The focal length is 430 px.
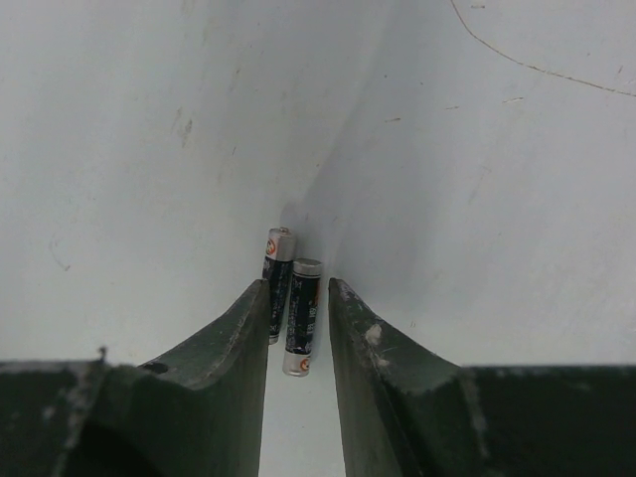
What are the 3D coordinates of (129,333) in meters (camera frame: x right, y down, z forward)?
(-0.083, 0.042, 0.184)

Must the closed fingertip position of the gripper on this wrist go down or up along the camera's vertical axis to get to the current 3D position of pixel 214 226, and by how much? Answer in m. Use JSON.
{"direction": "up", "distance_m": 0.023}

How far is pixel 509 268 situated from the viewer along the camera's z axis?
129mm

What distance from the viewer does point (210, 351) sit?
3.27 inches

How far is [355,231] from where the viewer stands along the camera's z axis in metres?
0.143

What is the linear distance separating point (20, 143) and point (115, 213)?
63 millimetres

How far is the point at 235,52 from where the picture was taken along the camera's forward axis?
148 millimetres

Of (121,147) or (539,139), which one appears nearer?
(539,139)

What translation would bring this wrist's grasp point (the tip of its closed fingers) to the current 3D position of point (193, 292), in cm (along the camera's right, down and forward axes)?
(-4.4, 0.4, 2.0)

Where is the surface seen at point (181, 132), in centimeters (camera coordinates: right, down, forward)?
(-5.2, -4.0, 16.0)

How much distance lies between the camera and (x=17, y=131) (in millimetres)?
190

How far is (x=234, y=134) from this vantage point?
153mm

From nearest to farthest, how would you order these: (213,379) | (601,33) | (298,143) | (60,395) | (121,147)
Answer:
(60,395) < (213,379) < (601,33) < (298,143) < (121,147)

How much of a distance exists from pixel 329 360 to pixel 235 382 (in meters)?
0.087

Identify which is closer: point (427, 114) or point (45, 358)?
point (427, 114)

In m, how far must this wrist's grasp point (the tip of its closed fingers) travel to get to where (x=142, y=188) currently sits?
0.078

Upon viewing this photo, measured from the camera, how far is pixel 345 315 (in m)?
0.108

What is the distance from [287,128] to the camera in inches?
5.74

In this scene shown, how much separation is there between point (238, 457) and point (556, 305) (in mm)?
99

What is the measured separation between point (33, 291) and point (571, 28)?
0.783 ft

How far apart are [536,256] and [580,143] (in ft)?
0.108

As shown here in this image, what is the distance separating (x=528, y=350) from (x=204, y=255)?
0.116 meters

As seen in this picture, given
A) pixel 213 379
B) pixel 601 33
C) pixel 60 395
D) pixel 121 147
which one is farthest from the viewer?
pixel 121 147

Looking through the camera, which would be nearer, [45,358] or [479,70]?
[479,70]

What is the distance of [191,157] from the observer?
0.526 ft

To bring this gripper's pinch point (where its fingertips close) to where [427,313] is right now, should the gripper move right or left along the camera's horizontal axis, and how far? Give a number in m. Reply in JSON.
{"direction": "right", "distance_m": 0.042}

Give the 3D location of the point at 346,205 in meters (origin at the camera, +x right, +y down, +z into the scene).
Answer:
(0.009, -0.011, 0.142)
